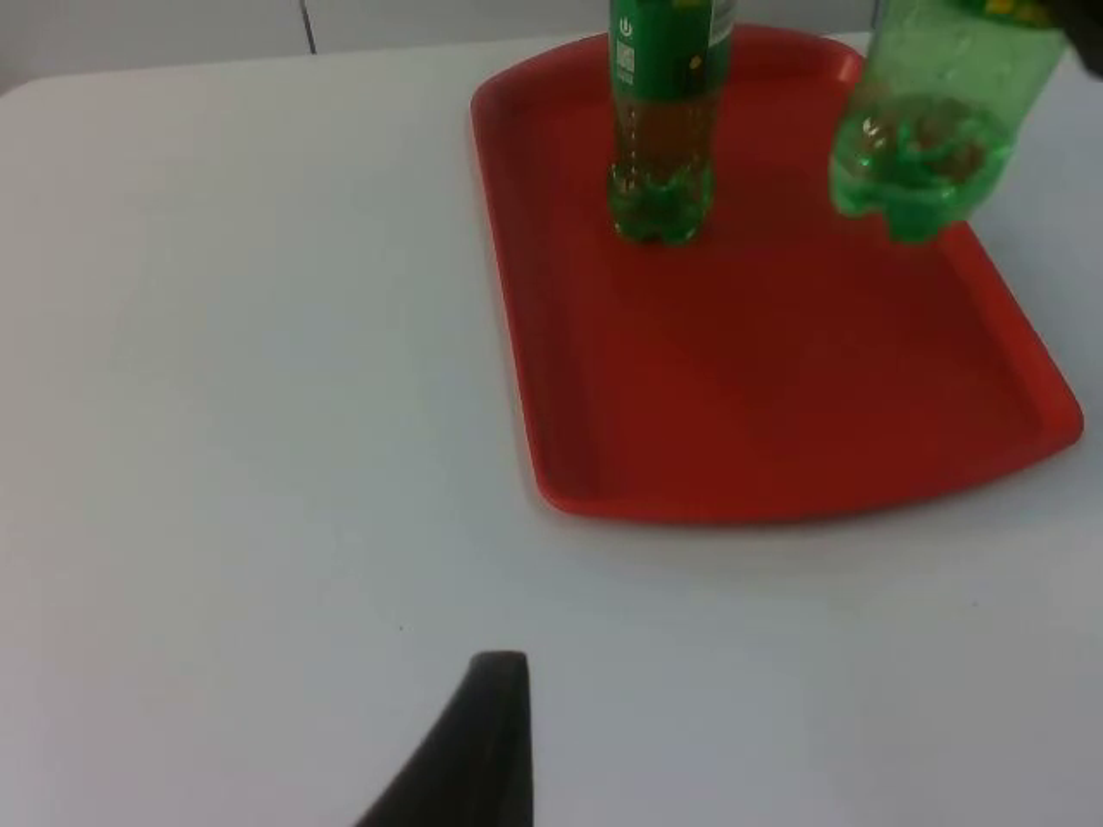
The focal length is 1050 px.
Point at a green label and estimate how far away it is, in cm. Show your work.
Pixel: (662, 26)
Edge pixels: (610, 50), (729, 50)
Size in the image = 729 - 610 = 119 px
Real size ≈ 5.6 cm
Distance = focal length * real size / size in the image = 1050 * 5.6 / 119 = 49.4 cm
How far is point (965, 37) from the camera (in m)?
0.346
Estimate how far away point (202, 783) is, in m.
0.400
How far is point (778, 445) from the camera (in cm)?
49.6
